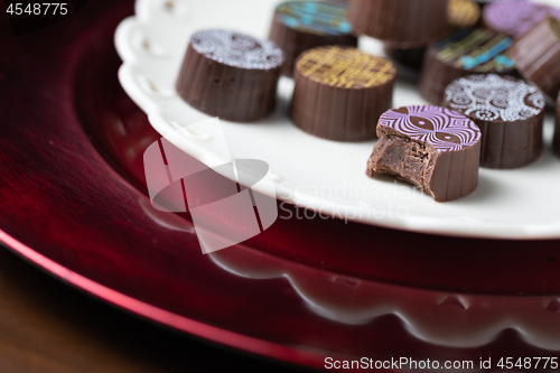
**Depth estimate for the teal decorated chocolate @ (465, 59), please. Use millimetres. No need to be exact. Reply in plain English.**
It's about 274 millimetres away.

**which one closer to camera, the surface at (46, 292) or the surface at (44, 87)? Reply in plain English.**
That's the surface at (46, 292).

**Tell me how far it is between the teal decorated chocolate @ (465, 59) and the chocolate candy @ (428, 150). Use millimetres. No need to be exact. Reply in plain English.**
Somewhere around 62 millimetres.

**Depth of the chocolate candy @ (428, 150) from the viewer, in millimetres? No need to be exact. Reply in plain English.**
It's roughly 223 millimetres from the lens.

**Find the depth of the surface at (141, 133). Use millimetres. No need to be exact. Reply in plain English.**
The depth is 246 millimetres.

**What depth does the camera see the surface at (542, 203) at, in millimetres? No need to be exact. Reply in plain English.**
Somewhere near 229 millimetres.

